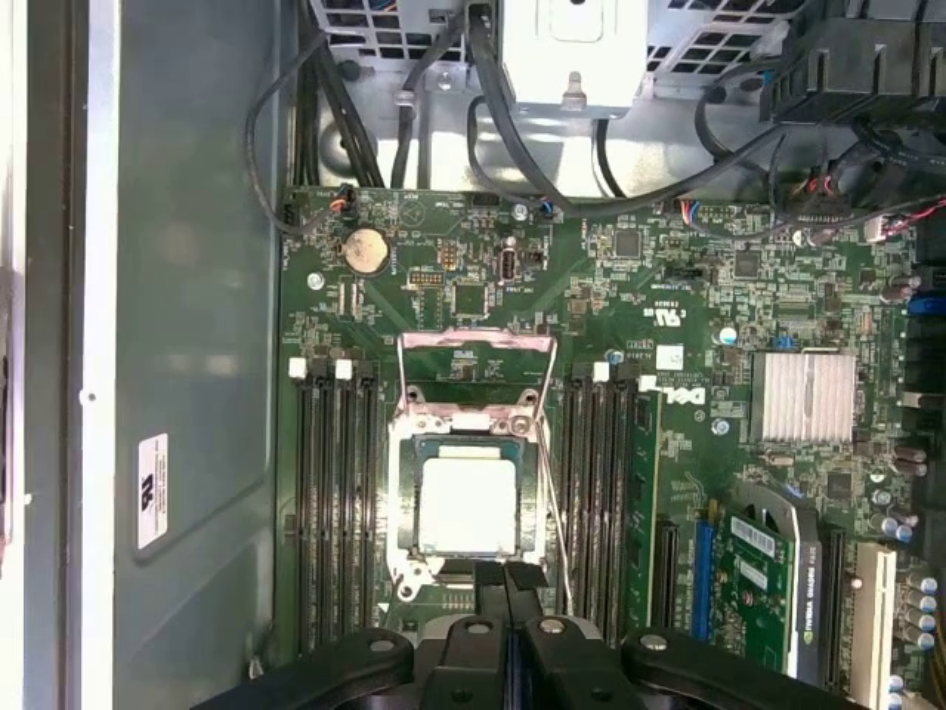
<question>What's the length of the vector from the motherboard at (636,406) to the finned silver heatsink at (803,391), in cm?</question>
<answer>8.1 cm</answer>
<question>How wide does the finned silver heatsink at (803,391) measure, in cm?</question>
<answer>4.7 cm</answer>
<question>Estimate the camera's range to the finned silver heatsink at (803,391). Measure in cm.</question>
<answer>27.7 cm</answer>
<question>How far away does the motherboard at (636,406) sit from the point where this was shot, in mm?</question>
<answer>274 mm</answer>
